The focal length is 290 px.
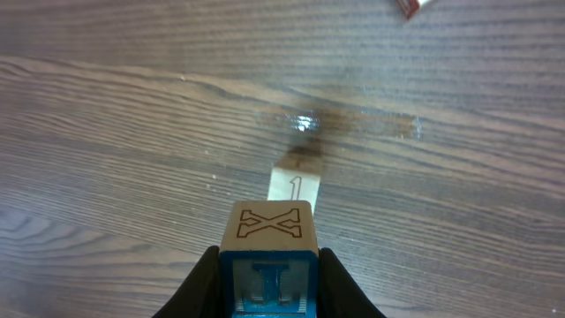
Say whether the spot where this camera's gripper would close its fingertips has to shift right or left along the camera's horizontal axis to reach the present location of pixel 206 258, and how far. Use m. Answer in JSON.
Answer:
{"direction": "left", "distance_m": 0.021}

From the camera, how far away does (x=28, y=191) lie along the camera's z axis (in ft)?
0.967

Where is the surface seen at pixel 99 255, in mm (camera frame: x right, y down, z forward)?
(-186, 101, 292)

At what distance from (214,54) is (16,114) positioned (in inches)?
8.55

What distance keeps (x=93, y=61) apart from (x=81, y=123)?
5.9 cm

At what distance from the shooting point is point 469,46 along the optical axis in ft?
0.646

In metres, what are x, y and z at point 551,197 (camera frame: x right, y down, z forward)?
(0.194, 0.028, 0.203)

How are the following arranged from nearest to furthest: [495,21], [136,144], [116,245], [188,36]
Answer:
[495,21] → [188,36] → [136,144] → [116,245]

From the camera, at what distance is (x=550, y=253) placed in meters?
0.210

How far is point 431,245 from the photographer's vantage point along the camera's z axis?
0.740 feet

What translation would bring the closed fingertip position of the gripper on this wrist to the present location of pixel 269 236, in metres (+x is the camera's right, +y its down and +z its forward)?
(-0.003, -0.011, -0.009)

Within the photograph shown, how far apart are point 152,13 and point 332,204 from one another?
21.8cm

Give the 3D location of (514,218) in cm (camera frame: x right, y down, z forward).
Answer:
(17.4, 4.5, 21.1)

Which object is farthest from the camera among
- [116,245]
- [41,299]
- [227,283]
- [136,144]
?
[41,299]

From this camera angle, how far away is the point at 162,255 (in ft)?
0.907

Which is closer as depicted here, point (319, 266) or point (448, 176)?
point (319, 266)

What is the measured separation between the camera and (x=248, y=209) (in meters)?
0.097

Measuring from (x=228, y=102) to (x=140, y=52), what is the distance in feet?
0.291

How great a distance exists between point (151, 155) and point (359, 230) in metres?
0.194

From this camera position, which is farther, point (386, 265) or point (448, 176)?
point (386, 265)

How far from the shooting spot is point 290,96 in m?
0.227

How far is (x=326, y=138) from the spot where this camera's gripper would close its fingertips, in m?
0.146

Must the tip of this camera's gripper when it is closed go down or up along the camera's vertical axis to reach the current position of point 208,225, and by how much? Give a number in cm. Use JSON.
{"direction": "down", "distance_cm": 2.7}

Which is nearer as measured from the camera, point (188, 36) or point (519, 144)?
point (519, 144)

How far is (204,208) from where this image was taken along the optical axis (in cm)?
25.9

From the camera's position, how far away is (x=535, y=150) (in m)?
0.200

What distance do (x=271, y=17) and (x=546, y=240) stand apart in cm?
26.4
